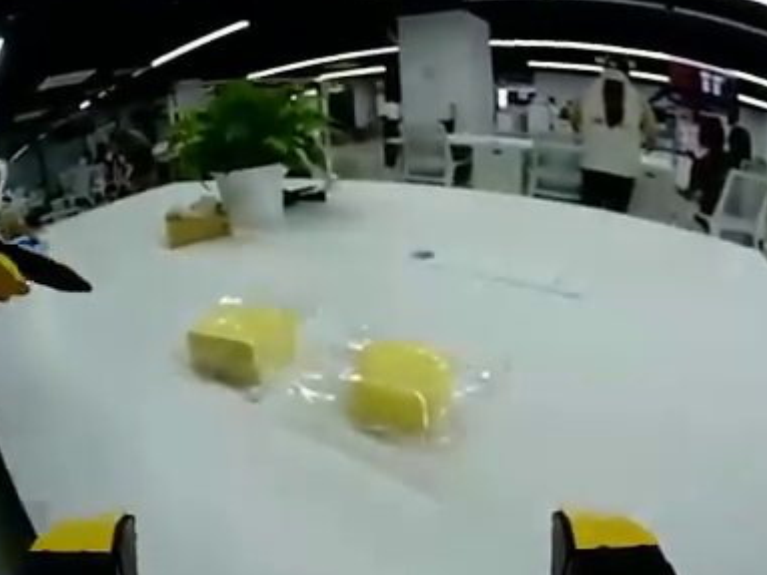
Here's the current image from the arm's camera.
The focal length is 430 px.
### What distance separates the yellow silicone block at [239, 345] from the camera?
Options: 0.60 m | 0.22 m | 0.36 m
0.36 m

### With the gripper opened to 0.2 m, will the yellow silicone block at [239, 345] fit between the fingers?
Options: No | Yes
Yes

### Could you estimate how far the potted plant is from the camera?
Options: 0.35 m | 0.77 m | 3.69 m | 1.69 m
0.77 m

